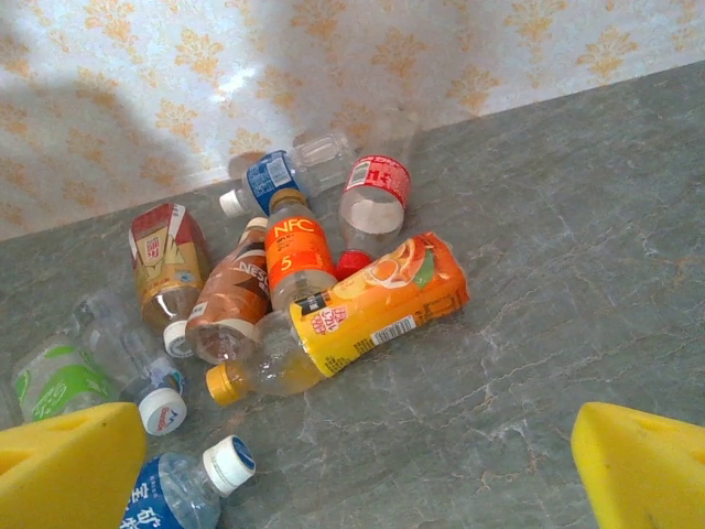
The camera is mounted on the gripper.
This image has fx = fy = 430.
Compared with the blue-label bottle located at 166,497, does the red-label bottle located at 375,187 have more room between it and the photo's top edge? Format: JSON
Answer:
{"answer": "no"}
Shifting my gaze from the red-label bottle located at 375,187 to the blue-label bottle located at 166,497 in this shot, do my eyes move left or right? Format: JSON
Answer:
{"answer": "left"}
Turning the photo 90 degrees so its right edge becomes the bottom, would the brown bottle located at 232,299 be below or above the gripper? Format: JSON
Answer:
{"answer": "above"}
To widen the gap between the NFC bottle located at 295,254 and the blue-label bottle located at 166,497, which way in the picture should the NFC bottle located at 295,254 be slid, right or left? Format: JSON
Answer:
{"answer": "right"}
Turn this picture through a full turn: is the brown bottle located at 232,299 then on the right or left of it? Format: JSON
Answer:
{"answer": "left"}
In a sideways sweep starting at the far right edge of the camera view, does the gripper line up with the NFC bottle located at 295,254 after or before its current spot? Format: JSON
Answer:
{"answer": "after"}
